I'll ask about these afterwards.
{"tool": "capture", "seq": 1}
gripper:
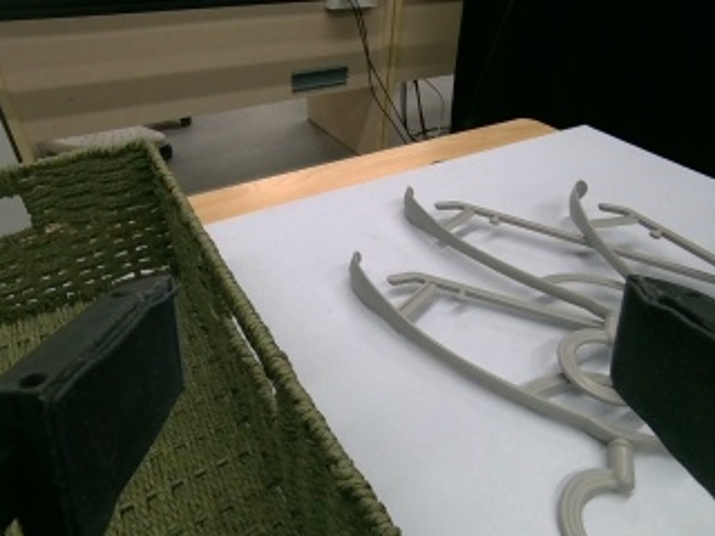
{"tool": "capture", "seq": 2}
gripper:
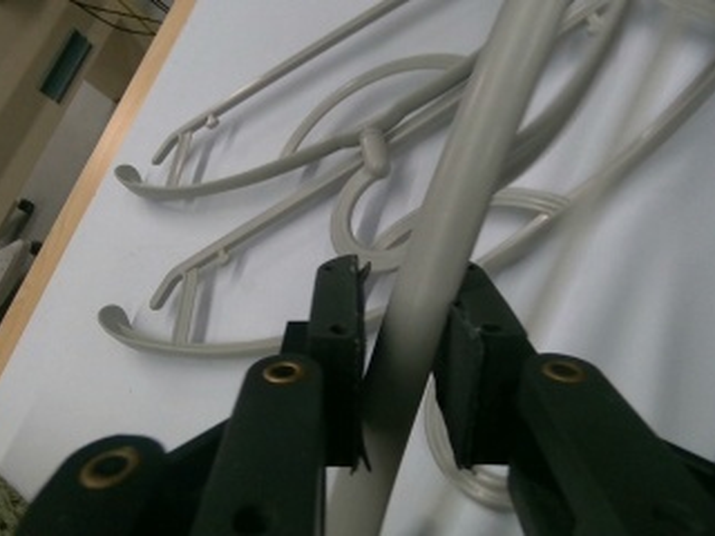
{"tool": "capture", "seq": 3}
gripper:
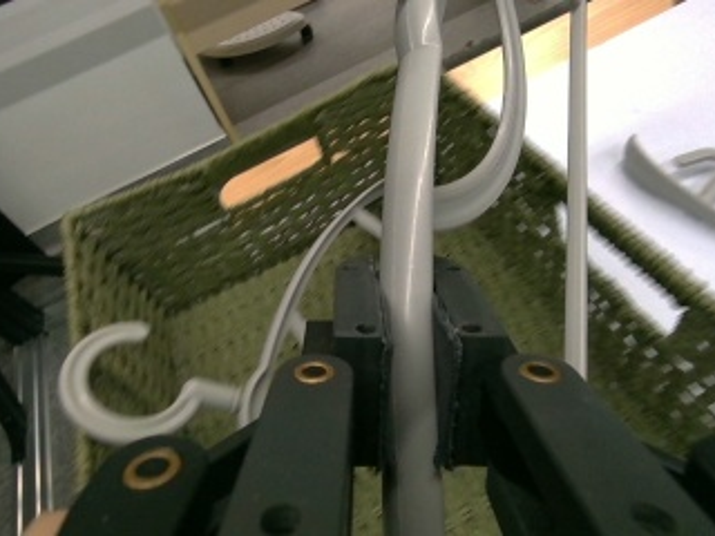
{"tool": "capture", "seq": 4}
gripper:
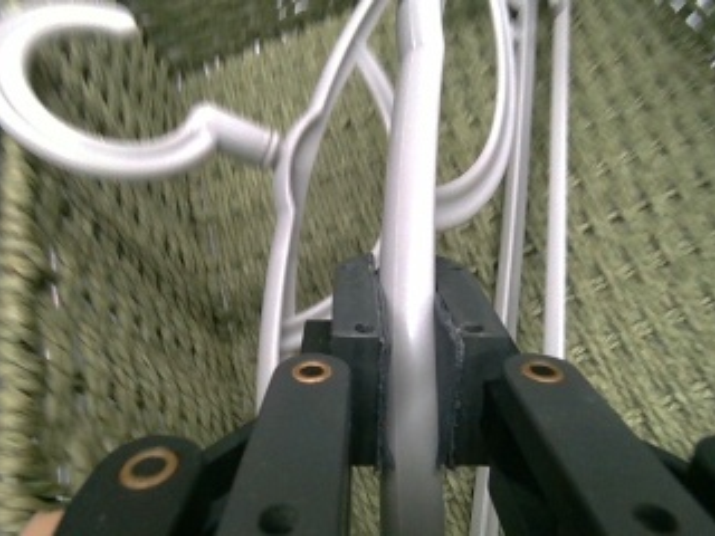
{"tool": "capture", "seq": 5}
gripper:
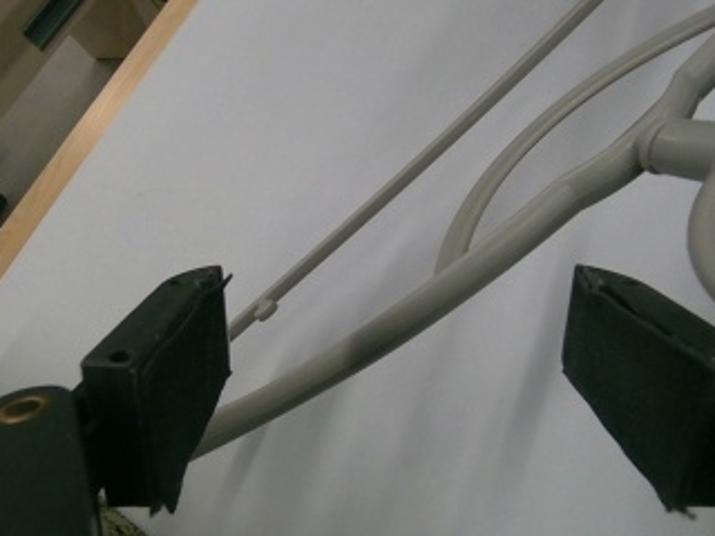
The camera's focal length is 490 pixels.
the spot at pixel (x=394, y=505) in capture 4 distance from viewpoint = 3.3 inches
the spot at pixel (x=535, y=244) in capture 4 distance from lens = 8.0 inches
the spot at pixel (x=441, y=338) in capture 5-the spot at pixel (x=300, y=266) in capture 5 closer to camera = the spot at pixel (x=441, y=338) in capture 5
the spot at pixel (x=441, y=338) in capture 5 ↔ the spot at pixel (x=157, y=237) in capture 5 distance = 8.4 inches
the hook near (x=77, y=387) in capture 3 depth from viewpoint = 8.1 inches
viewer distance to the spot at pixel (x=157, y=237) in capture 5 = 13.0 inches
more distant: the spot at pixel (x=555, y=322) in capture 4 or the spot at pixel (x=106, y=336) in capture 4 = the spot at pixel (x=555, y=322) in capture 4
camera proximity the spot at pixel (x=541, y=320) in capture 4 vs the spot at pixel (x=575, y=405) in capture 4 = the spot at pixel (x=575, y=405) in capture 4
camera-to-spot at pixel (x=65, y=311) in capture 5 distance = 12.9 inches
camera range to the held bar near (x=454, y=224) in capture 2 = 3.4 inches
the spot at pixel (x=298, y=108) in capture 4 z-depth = 9.9 inches
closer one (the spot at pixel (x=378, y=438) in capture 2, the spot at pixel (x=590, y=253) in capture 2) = the spot at pixel (x=378, y=438) in capture 2
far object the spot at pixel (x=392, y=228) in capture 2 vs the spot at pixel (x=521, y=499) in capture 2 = the spot at pixel (x=392, y=228) in capture 2
